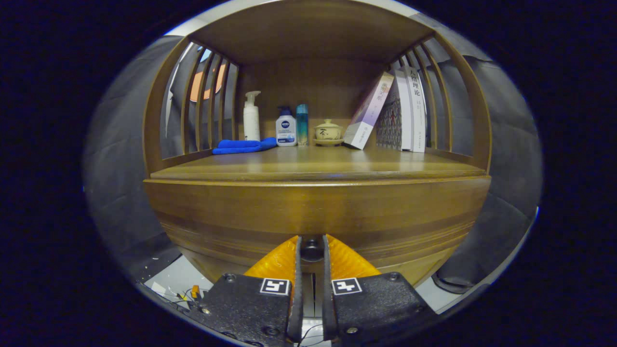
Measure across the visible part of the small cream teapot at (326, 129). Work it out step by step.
True size ≈ 7.2 cm
Edges: (315, 129), (342, 129)
Size in pixels = 342 - 315 = 27 px
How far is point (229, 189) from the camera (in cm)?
14.2
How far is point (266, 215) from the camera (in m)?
0.15
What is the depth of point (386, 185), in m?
0.14
